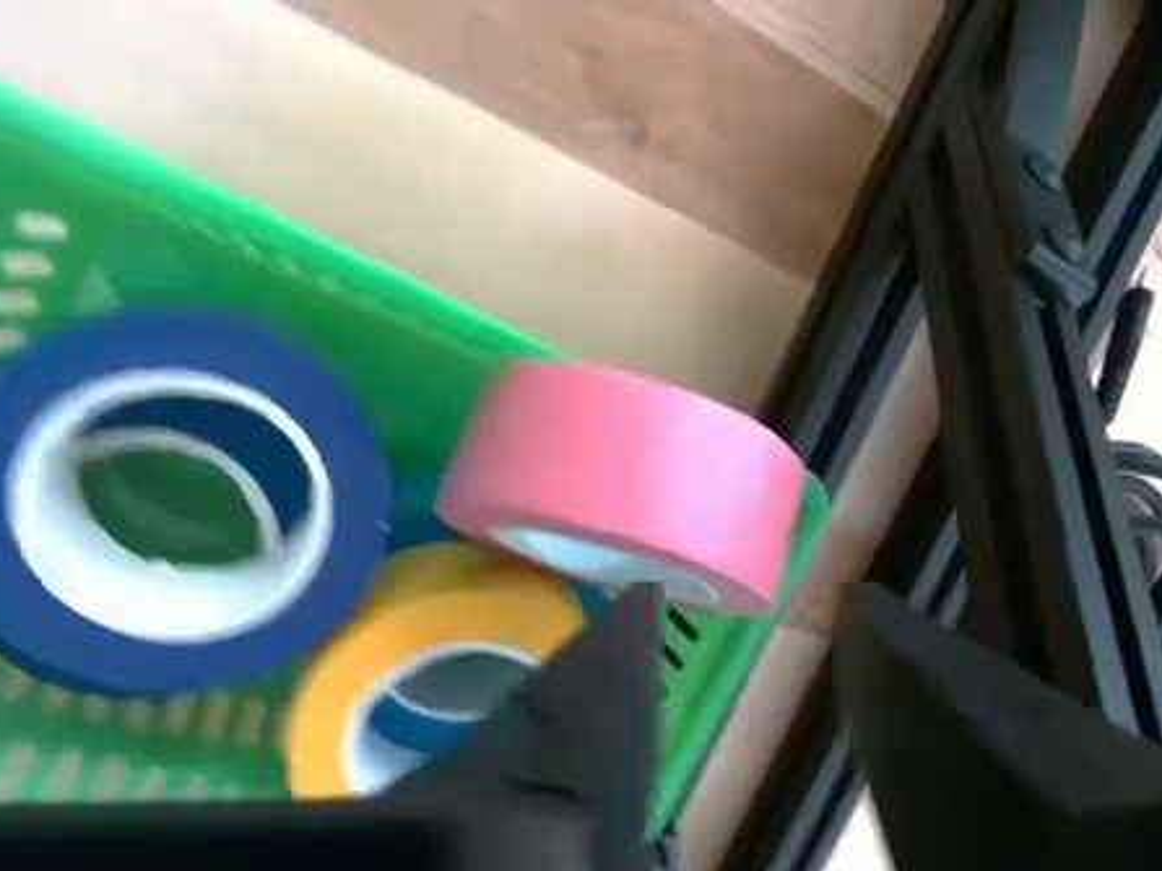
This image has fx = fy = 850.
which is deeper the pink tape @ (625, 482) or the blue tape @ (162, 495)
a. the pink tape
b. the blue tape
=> b
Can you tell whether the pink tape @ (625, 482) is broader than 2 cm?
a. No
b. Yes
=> b
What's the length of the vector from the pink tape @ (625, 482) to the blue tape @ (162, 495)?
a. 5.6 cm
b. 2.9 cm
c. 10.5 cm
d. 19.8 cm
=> c
